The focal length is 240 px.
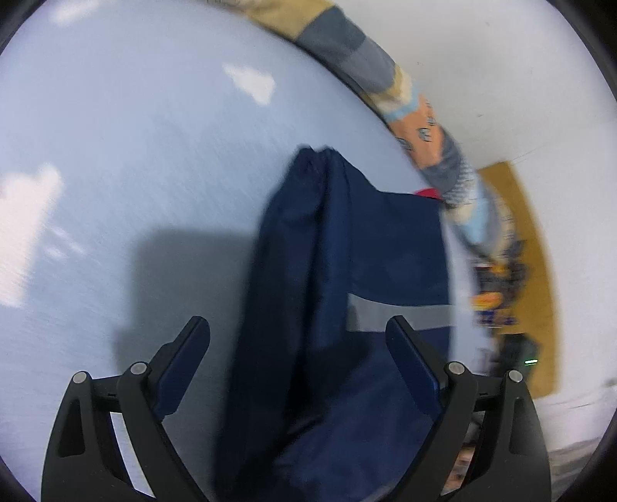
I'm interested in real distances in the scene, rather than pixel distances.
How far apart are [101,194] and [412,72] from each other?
1159 millimetres

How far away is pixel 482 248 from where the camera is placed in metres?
0.717

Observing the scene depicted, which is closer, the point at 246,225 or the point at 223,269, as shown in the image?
the point at 223,269

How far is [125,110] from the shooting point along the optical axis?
12.8 cm

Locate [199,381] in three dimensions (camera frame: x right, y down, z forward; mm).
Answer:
(-59, 79, 121)

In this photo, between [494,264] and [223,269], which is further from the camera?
[494,264]

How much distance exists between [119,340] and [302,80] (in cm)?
41.7

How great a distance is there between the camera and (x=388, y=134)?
50.6 centimetres

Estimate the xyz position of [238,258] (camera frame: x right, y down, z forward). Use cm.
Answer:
(-4.1, 0.4, 16.4)

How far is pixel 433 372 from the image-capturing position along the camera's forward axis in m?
0.066

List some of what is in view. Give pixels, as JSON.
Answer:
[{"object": "wood-coloured panel", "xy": [540, 270]}]

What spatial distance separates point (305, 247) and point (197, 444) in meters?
0.163

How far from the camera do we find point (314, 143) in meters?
0.275

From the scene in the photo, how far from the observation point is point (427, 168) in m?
0.557

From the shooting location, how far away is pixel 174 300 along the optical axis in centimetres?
12.7

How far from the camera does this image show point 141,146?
0.135 metres

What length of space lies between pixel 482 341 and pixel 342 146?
0.855 meters

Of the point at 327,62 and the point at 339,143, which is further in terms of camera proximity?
the point at 327,62
